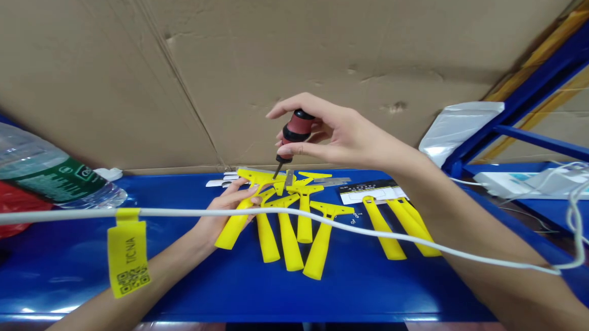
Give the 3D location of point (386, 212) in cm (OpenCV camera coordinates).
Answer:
(20.6, 13.9, 37.1)

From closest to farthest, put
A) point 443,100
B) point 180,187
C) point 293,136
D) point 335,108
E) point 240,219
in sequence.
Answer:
point 335,108, point 293,136, point 240,219, point 443,100, point 180,187

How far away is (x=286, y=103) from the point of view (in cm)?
16.5

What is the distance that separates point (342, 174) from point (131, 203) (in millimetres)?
599

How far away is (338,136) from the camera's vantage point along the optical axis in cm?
17.2

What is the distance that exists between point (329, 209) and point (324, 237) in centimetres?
8.1

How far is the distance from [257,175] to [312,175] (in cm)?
20.9

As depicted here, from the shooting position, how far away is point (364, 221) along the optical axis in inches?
13.69

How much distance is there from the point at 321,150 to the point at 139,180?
635mm

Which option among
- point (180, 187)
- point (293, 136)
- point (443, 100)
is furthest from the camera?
point (180, 187)

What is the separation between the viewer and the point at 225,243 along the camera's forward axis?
0.236 metres

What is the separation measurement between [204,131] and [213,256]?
35.4 centimetres

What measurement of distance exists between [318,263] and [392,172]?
225 millimetres

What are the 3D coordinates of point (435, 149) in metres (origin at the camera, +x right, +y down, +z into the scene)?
(0.381, -0.057, 0.465)

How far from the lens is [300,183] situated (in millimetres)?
452

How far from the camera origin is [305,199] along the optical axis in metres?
0.388

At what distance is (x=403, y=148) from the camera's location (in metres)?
0.176

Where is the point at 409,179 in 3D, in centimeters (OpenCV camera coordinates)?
(12.5, 2.0, 18.3)

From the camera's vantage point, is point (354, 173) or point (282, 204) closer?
point (282, 204)

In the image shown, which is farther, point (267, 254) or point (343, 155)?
point (267, 254)

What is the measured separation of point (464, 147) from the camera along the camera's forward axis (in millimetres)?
466

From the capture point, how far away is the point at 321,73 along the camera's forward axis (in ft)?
1.003

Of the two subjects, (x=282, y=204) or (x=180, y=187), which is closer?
(x=282, y=204)
